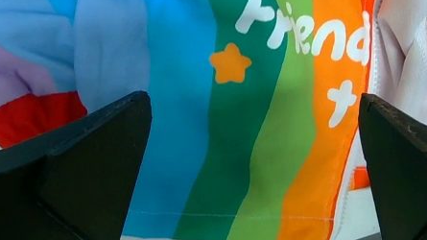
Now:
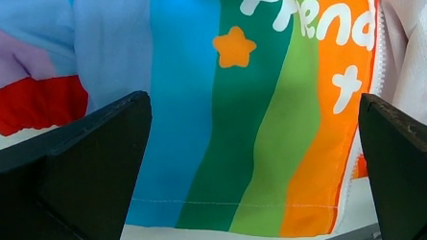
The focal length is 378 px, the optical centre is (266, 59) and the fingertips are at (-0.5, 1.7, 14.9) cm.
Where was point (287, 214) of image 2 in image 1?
[283, 226]
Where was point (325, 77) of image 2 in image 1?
[321, 91]
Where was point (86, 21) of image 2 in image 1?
[86, 39]
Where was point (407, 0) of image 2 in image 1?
[402, 17]
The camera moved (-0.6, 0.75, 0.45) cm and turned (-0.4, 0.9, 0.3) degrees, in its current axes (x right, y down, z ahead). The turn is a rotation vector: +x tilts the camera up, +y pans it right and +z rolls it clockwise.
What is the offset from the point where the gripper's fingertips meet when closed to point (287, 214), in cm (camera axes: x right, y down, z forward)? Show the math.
In image 1: (283, 226)
Lens distortion: small
Corrected for the turn = (283, 226) rotated by (0.4, -0.9, -0.3) degrees = (278, 223)
Parallax in x = 278 − 287 = -9 px, too small to triangulate
Estimated depth ≈ 24.4 cm
Right of the camera = (x − centre x) × depth ÷ focal length = (287 − 266) × 24.4 ÷ 378 = 1.4 cm
Down from the camera = (y − centre y) × depth ÷ focal length = (214 − 59) × 24.4 ÷ 378 = 10.0 cm
From the fingertips = (right, down, depth) − fingertips = (1.4, 10.0, 24.4) − (-0.5, 1.7, 14.9) = (1.9, 8.3, 9.5) cm
Between the fingers? no
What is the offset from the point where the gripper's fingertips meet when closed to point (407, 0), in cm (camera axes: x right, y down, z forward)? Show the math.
In image 1: (402, 17)
Lens distortion: small
Corrected for the turn = (402, 17) rotated by (0.4, -0.9, -0.3) degrees = (395, 14)
Parallax in y = 14 − 0 = 14 px
Pixels from centre = 14 − 59 = -45 px
Depth = (focal length × move down − pixels from centre × move ahead) ÷ parallax = (378 × 0.75 − (-45) × 0.45) ÷ 14 = (283.5 − (-20.25)) ÷ 14 = 303.75 ÷ 14 = 21.7 cm
Right of the camera = (x − centre x) × depth ÷ focal length = (407 − 266) × 21.7 ÷ 378 = 8.1 cm
Down from the camera = (y − centre y) × depth ÷ focal length = (0 − 59) × 21.7 ÷ 378 = -3.4 cm
From the fingertips = (right, down, depth) − fingertips = (8.1, -3.4, 21.7) − (-0.5, 1.7, 14.9) = (8.6, -5.1, 6.8) cm
Between the fingers? no
